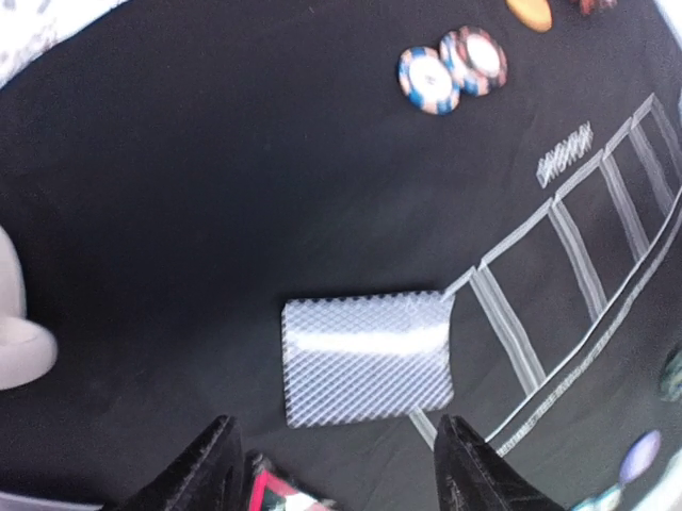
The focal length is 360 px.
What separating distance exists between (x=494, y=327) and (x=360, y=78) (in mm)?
160

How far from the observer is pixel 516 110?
207 millimetres

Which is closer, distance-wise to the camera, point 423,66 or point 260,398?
point 260,398

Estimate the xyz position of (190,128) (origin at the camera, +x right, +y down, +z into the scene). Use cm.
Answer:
(-7.5, -6.2, 16.6)

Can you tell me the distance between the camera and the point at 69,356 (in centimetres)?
14.5

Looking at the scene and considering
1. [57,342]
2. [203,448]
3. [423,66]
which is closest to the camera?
[203,448]

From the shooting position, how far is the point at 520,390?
7.66 inches

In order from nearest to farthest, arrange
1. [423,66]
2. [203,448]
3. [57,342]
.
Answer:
[203,448] < [57,342] < [423,66]

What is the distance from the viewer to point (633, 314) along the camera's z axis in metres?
0.221

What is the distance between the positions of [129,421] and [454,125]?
0.790 feet

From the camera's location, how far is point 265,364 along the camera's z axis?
0.167m

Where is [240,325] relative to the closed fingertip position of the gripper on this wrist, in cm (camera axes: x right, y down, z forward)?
(-4.7, -1.7, 7.2)

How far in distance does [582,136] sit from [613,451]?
0.852 ft

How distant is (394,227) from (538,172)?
110 millimetres

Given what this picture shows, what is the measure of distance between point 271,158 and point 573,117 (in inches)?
8.69

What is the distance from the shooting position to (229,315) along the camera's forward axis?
165 mm

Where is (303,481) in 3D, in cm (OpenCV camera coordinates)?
(-1.9, 12.2, 16.5)

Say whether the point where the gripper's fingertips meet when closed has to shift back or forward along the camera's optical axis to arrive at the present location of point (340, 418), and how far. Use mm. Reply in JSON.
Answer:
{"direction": "forward", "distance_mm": 78}

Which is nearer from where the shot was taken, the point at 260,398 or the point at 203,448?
the point at 203,448

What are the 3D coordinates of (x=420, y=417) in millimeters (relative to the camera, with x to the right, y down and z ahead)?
(45, 91, 181)

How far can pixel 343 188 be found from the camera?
0.180 metres

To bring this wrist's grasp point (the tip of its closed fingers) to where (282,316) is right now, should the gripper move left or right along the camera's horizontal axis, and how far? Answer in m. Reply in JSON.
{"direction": "left", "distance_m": 0.027}

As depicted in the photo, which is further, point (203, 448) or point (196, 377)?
point (196, 377)

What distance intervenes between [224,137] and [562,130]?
223 mm

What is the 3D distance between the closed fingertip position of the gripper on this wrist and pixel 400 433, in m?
0.102

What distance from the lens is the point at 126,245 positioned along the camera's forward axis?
156 mm

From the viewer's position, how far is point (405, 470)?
0.580 feet
